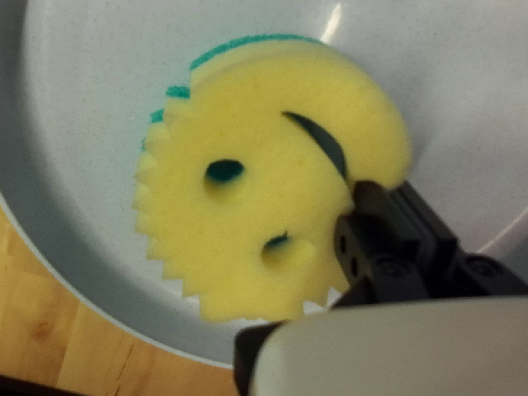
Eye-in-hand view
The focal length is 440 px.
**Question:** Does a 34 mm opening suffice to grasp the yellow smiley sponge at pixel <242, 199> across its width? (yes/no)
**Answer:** no

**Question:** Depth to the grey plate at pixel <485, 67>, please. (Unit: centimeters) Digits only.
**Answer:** 16.4

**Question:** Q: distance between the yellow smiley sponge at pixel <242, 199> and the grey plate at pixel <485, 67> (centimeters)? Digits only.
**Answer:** 10.7

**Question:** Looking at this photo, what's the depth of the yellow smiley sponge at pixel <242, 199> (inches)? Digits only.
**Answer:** 5.8

